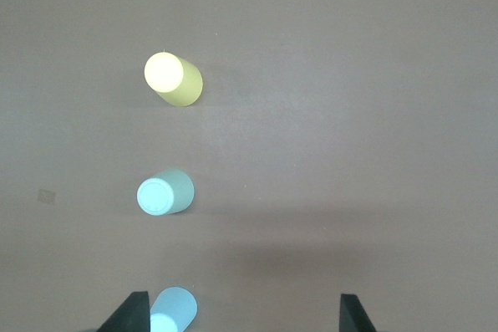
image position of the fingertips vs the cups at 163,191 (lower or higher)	lower
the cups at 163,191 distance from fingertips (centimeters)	34.5
